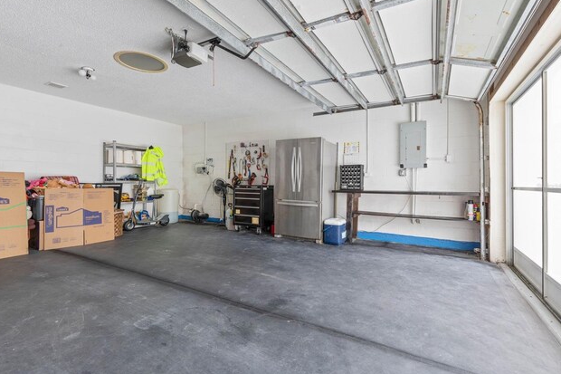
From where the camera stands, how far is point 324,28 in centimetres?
246

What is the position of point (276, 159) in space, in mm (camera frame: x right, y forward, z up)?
(-84, 5347, 550)

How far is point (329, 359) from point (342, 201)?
389 cm

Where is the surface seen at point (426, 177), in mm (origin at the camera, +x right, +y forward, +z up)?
(2566, 4623, 173)

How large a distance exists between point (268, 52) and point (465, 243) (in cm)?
422

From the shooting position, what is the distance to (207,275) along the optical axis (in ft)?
10.1

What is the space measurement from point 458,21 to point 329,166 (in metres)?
3.17

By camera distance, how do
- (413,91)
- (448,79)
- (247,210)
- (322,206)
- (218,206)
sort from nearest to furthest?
(448,79), (413,91), (322,206), (247,210), (218,206)

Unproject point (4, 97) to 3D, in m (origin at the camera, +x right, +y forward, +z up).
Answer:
(-4.79, 4.55, 1.56)

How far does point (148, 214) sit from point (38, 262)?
3127 millimetres

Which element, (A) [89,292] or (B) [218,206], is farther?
(B) [218,206]

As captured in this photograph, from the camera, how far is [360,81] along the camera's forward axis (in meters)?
3.79

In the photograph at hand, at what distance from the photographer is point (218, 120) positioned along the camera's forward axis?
23.2 feet

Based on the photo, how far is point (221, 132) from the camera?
704 cm

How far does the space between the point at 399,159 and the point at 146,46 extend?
4.34 m

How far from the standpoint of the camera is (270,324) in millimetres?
2034

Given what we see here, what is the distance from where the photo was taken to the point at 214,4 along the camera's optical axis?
222 centimetres

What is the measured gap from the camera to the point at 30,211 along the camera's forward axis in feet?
13.7

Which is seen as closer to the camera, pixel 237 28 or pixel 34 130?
pixel 237 28

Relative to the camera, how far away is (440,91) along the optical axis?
403cm

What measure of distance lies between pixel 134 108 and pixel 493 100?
6679mm

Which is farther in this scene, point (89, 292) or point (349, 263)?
point (349, 263)

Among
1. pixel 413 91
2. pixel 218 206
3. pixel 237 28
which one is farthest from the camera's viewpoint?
pixel 218 206
